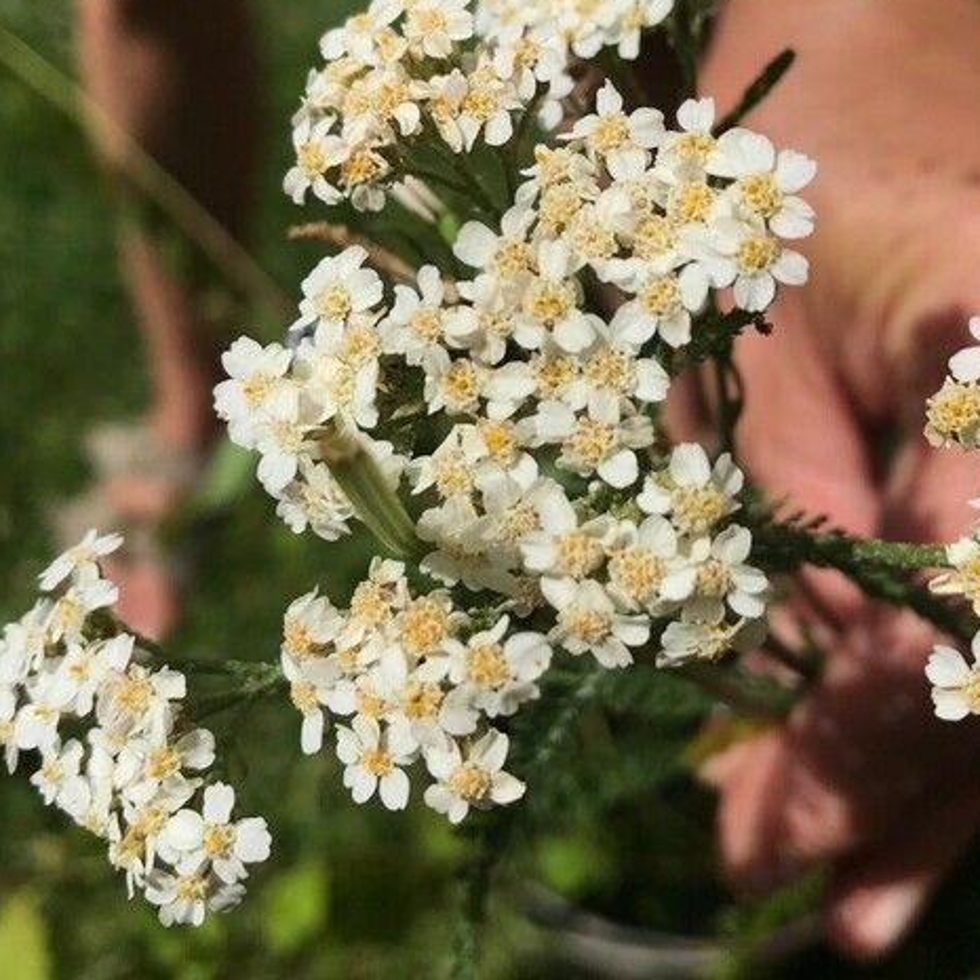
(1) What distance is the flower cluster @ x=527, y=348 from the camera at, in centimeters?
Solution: 29.5 centimeters
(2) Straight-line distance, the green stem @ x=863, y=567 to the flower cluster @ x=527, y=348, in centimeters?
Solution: 5.5 centimeters
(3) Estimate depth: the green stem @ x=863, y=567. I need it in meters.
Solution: 0.318 meters
